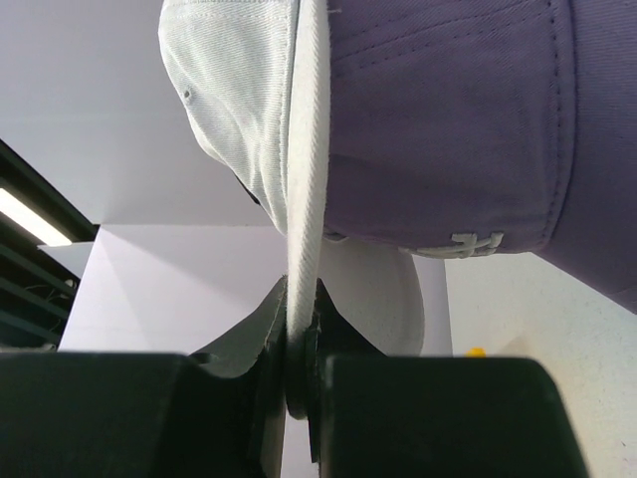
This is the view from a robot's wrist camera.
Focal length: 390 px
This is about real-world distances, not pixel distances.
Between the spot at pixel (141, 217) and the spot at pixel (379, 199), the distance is 103.9 centimetres.
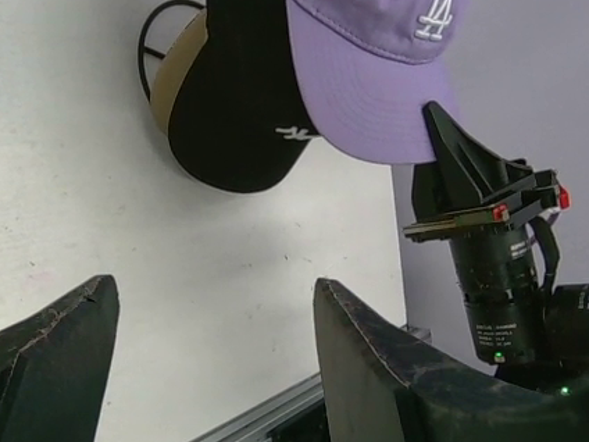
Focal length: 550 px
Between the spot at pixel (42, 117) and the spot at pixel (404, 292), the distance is 66.3 centimetres.
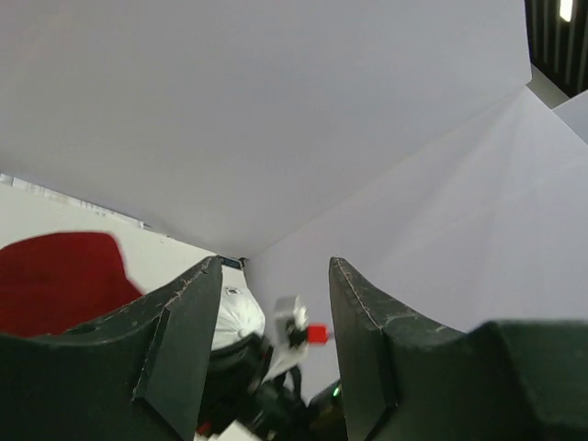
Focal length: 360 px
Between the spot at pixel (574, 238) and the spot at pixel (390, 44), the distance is 56.4 centimetres.
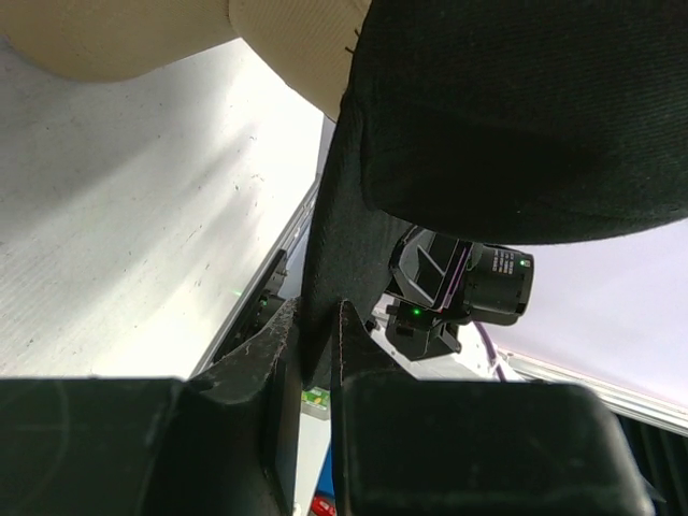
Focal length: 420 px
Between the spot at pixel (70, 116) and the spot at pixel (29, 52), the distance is 3.2 centimetres.
